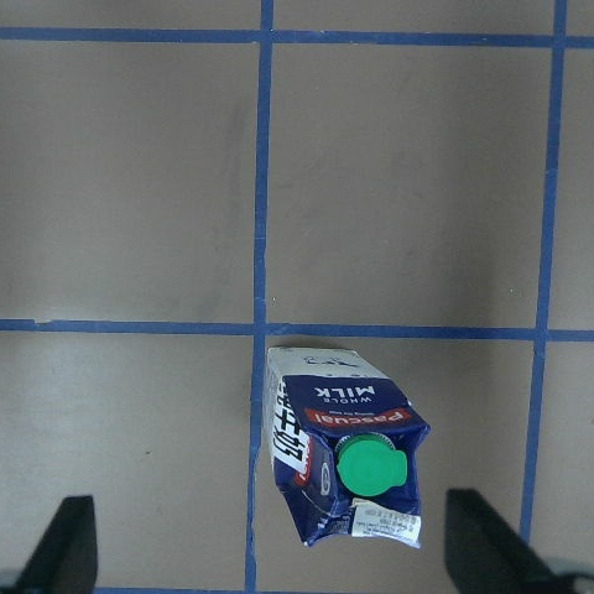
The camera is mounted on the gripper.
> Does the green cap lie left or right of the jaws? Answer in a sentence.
Pretty sure it's right.
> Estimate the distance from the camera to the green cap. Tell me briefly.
Roughly 297 millimetres.
